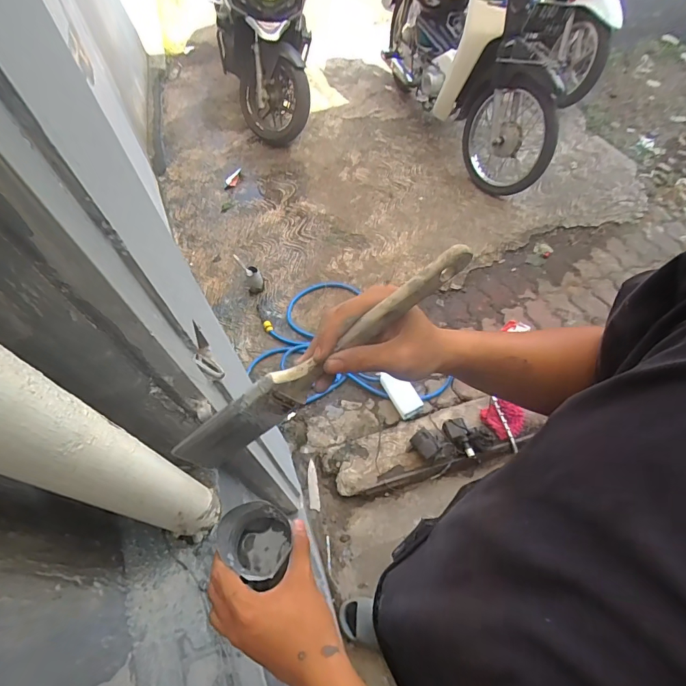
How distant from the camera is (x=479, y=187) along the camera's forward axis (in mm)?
2290

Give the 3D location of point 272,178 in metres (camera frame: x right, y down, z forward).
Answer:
(-0.426, -0.983, 2.417)

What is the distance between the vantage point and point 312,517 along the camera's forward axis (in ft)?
4.573

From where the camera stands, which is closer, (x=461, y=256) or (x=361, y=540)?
(x=461, y=256)

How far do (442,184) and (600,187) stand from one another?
34.33 inches

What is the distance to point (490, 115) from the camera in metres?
2.293

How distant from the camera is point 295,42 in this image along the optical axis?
2310mm

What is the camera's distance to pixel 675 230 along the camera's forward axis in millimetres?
2083

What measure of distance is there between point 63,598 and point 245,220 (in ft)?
6.695

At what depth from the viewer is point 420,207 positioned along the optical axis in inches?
89.62

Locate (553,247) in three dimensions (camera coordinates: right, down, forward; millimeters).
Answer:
(1065, -478, 2058)

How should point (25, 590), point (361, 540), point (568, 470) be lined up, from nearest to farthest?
point (568, 470) → point (25, 590) → point (361, 540)

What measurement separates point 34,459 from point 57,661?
257 mm

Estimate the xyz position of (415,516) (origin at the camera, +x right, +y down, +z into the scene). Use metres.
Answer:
(0.252, 0.609, 1.385)

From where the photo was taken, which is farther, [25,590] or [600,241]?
[600,241]

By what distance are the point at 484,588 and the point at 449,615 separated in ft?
0.194

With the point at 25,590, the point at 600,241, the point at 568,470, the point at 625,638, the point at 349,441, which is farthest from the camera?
the point at 600,241

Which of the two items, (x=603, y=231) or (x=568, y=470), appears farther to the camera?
(x=603, y=231)

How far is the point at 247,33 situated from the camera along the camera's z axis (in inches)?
85.98

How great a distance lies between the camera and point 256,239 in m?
2.156

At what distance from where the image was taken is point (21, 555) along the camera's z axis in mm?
397

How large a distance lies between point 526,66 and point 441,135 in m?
0.748

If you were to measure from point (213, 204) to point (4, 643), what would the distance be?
230.5 centimetres
